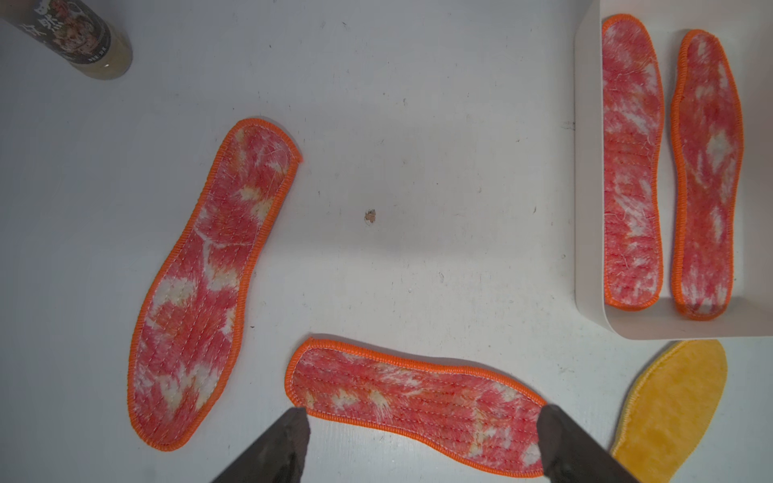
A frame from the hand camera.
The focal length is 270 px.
Q: Relative to my gripper, is the mottled red-and-white insole near <186, 341> on the left or the right?
A: Left.
Q: Tell me how much farther the gripper must advance to line up with the mottled red-and-white insole near <186, 341>.
A: Approx. 10.9 centimeters.
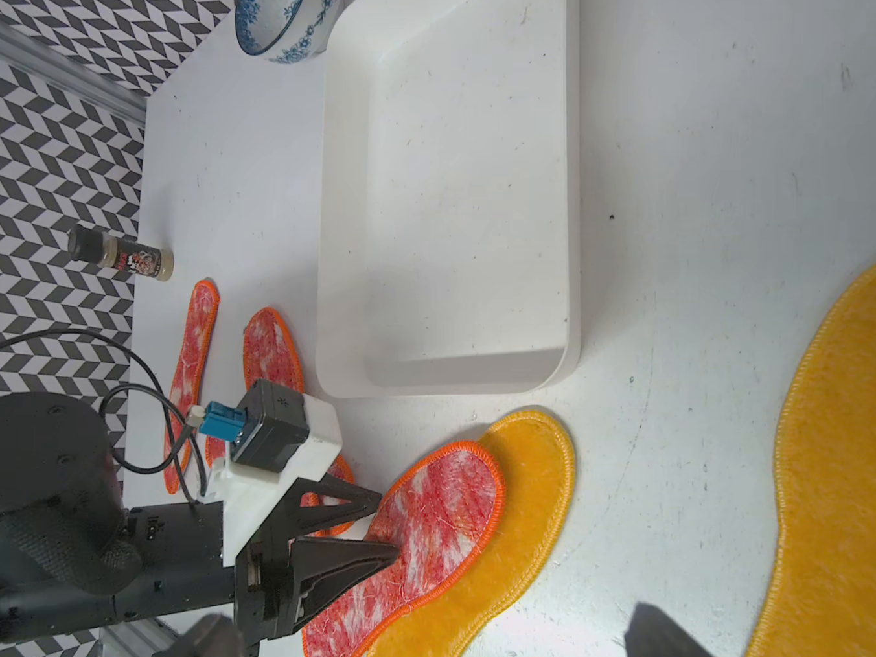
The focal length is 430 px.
Q: Relative to my gripper, is the shallow white plastic tray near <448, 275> on the left or the right?
A: Right.
Q: Tell me how much farther the gripper must advance to line up with the shallow white plastic tray.
A: Approx. 22.2 centimeters.
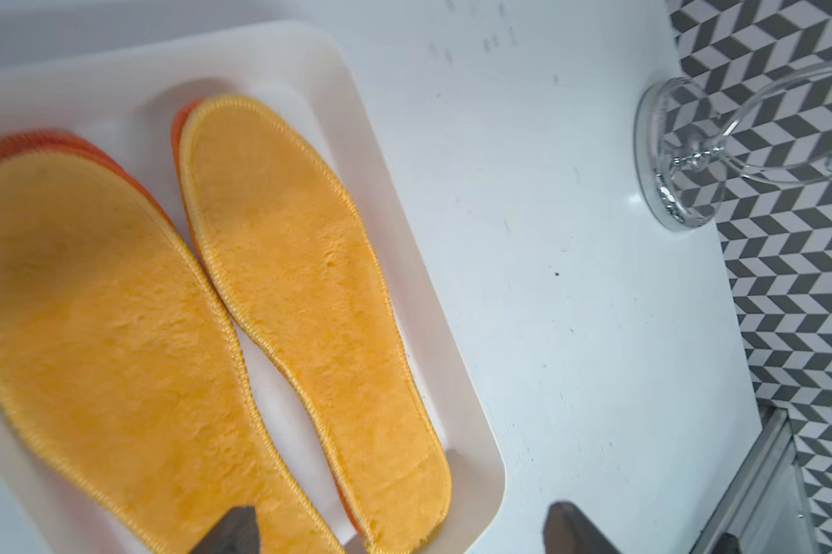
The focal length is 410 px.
Q: Relative to my gripper, is the shallow white plastic tray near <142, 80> on the left or the right?
A: Left.
Q: Tell me how much farther the gripper must advance to line up with the shallow white plastic tray.
A: Approx. 13.9 centimeters.
